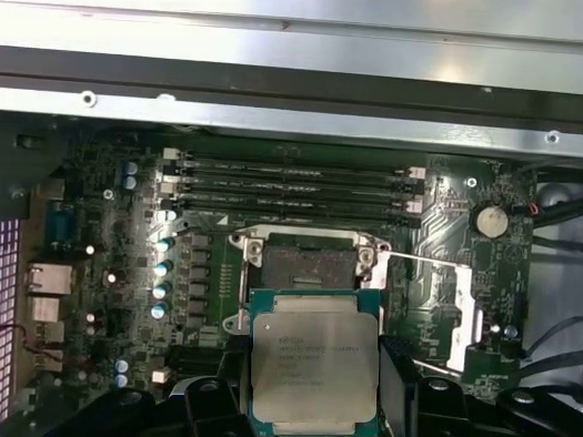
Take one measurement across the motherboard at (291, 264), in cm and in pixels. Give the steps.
Actual size: about 30.6 cm
Opposite edges: (30, 268), (528, 261)
Apparent size = sqrt((528 - 30)^2 + (268 - 261)^2) = 498 px
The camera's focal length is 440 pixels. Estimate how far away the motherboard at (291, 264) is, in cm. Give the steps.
Depth = focal length * actual size / apparent size = 440 * 30.6 / 498 = 27.0 cm
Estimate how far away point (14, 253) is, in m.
0.24
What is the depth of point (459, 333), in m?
0.24
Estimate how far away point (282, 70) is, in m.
0.13
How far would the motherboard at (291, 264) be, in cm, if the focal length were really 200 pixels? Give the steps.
Depth = focal length * actual size / apparent size = 200 * 30.6 / 498 = 12.3 cm
